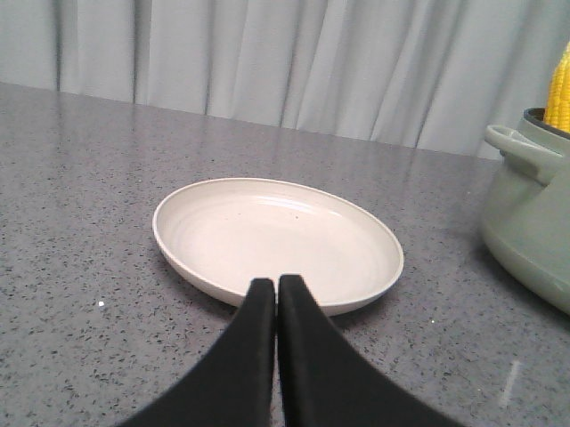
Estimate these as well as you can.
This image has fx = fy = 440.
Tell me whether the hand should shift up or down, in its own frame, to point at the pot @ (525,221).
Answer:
To aim directly at the pot @ (525,221), the end effector must shift, in its own frame, down.
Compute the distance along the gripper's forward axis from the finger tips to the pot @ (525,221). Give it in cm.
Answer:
Counting only the direction the gripper points, the pot @ (525,221) is ahead of the jaw tips by 21.1 centimetres.
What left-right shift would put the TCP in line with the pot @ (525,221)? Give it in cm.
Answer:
Centering the tool tip on the pot @ (525,221) calls for a sideways translation of 19.9 centimetres right.
